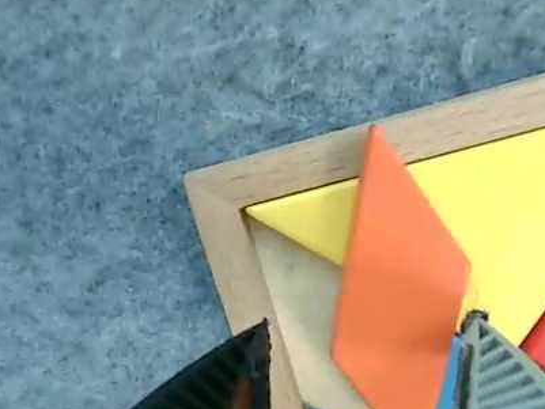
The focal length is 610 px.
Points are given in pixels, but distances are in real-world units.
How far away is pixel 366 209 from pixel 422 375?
3.9 cm

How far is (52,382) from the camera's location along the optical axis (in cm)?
15.2

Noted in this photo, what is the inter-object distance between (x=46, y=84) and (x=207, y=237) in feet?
0.157

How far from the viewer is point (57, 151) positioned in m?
0.141

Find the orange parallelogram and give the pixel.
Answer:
(397, 281)

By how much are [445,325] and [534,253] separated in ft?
0.081

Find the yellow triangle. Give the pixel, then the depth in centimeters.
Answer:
(544,197), 12.7 centimeters

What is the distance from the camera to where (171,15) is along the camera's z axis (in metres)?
0.135

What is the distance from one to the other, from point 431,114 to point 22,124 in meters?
0.089

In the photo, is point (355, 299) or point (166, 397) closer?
point (166, 397)

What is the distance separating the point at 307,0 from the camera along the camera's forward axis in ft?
0.434

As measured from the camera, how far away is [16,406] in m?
0.154

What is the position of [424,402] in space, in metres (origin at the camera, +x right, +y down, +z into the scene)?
(0.034, 0.044, 0.132)

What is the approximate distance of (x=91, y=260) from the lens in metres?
0.145

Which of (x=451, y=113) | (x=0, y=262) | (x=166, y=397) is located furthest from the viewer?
(x=0, y=262)

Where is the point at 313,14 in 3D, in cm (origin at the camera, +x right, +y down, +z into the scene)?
(0.9, -4.0, 13.3)

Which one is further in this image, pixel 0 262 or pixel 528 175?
pixel 0 262

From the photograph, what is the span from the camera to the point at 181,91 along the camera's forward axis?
0.450ft

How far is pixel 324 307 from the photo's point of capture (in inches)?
5.62
